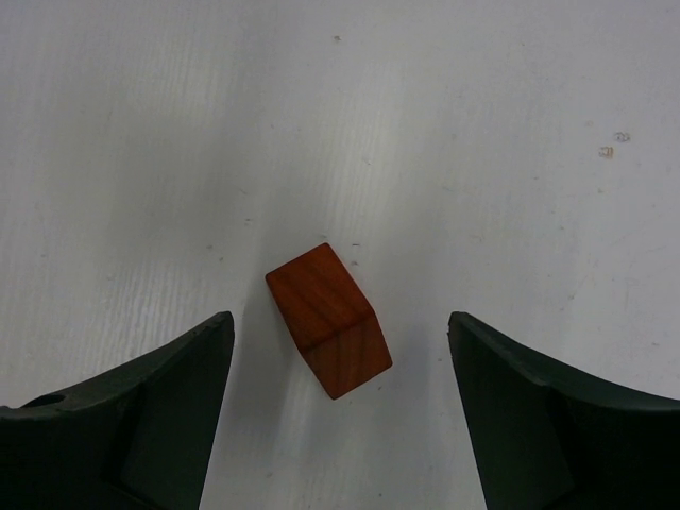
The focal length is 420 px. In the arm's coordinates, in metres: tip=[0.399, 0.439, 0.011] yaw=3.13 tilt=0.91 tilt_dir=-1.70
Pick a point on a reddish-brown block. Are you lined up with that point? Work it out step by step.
Reddish-brown block: at (327, 335)
Where the gripper would land, going straight down: (342, 310)
Gap right in the picture ≈ -0.006 m
Gap up in the picture ≈ -0.009 m
Picture right, in the arm's axes = (cos(yaw), sin(yaw)) = (cos(3.13), sin(3.13)) = (-1.000, 0.012)
Picture up, in the arm's axes = (-sin(yaw), cos(yaw)) = (-0.012, -1.000)
Move = gap right × picture right + gap up × picture up = -0.006 × (-1.000, 0.012) + (-0.009) × (-0.012, -1.000) = (0.006, 0.009) m
New position = tip + move = (0.399, 0.439) + (0.006, 0.009) = (0.405, 0.448) m
Length of the move = √(0.006² + 0.009²) = 0.011 m
Lined up (within 0.02 m)? 0.011 < 0.02, so yes
